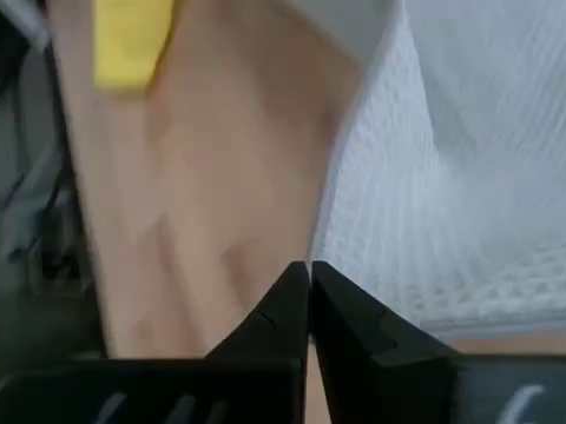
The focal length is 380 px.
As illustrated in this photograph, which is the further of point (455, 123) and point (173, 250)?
point (173, 250)

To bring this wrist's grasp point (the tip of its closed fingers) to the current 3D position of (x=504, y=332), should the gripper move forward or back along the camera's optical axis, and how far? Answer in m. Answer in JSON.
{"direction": "forward", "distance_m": 0.071}

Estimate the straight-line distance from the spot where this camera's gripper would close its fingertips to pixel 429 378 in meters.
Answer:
0.069

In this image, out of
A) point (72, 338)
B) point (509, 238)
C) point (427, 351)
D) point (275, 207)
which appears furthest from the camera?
point (72, 338)

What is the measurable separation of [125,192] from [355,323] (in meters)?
0.314

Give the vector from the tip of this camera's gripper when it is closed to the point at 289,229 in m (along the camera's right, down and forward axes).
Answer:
(-0.004, -0.008, 0.142)

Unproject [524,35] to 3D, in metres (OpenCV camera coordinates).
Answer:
(0.123, -0.090, 0.197)

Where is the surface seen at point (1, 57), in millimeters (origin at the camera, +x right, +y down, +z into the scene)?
(-403, -222, 532)

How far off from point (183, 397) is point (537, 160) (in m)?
0.207

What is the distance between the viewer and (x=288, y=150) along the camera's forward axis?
26.3 cm

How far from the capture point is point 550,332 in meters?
0.175

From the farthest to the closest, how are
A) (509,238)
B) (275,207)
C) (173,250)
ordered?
1. (173,250)
2. (275,207)
3. (509,238)

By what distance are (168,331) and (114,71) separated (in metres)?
0.239

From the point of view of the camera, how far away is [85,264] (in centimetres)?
34.2

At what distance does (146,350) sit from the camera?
0.964 ft

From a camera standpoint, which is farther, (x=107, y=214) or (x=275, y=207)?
(x=107, y=214)

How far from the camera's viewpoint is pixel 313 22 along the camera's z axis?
0.271 meters

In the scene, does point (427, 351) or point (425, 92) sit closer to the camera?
point (427, 351)

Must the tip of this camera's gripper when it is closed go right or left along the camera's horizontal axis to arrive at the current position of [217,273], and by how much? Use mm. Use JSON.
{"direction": "left", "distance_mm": 55}

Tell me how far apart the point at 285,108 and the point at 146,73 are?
0.492 feet

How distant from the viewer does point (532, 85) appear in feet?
0.635

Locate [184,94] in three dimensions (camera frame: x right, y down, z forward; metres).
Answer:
(-0.084, -0.100, 0.324)

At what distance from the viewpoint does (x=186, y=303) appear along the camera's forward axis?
282 millimetres

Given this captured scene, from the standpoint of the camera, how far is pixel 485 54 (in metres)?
0.204

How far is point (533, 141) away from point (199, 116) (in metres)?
0.231

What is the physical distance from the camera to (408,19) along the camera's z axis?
219 millimetres
